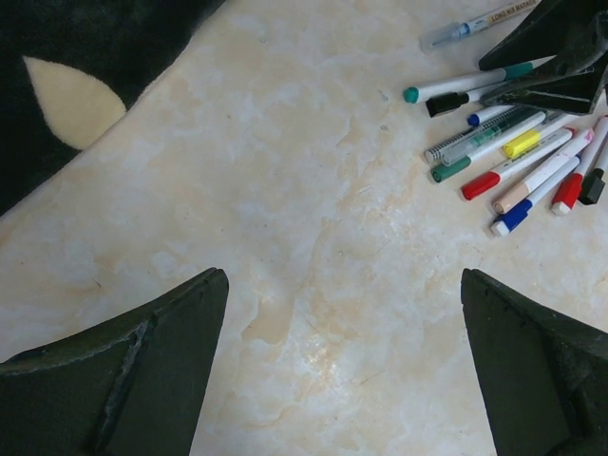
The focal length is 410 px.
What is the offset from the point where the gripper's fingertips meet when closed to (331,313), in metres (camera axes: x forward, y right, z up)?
(0.142, 0.006, -0.042)

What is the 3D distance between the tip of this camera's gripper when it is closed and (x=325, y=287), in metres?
0.14

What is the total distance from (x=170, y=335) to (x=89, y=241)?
0.625 ft

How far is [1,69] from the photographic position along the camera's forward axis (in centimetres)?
19.2

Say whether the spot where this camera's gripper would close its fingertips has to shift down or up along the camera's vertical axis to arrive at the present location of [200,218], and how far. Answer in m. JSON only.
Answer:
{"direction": "up", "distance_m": 0.026}

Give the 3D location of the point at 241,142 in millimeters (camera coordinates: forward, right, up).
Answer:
(291, -43, 59)

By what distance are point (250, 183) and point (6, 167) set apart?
13.3 centimetres

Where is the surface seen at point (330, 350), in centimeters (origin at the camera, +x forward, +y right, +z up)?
(28.8, 1.9, -8.6)

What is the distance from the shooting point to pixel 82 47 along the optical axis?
21.9 centimetres

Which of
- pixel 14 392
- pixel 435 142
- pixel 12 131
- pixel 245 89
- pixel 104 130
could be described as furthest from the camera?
pixel 435 142

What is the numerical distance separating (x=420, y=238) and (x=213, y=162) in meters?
0.16

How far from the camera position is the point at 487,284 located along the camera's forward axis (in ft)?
0.39

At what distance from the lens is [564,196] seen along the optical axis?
12.79 inches

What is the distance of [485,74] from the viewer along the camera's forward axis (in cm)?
32.6

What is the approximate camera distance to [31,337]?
257 mm

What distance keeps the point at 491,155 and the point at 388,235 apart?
0.12 meters

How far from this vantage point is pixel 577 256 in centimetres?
33.4

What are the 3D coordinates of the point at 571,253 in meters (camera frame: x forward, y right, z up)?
(0.333, 0.231, -0.022)

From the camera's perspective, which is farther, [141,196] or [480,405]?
[480,405]

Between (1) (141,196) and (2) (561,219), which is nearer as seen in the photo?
(1) (141,196)

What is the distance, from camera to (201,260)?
27.8 centimetres

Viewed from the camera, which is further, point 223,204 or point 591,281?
point 591,281

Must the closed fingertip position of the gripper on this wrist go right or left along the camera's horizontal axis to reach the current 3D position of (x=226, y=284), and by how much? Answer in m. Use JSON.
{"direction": "left", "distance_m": 0.043}

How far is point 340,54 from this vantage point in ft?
1.02

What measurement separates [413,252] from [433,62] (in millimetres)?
156

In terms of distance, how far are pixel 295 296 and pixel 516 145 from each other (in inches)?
8.54

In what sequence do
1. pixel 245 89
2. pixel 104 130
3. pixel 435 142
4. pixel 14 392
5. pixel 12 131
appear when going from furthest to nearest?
pixel 435 142 → pixel 245 89 → pixel 104 130 → pixel 12 131 → pixel 14 392
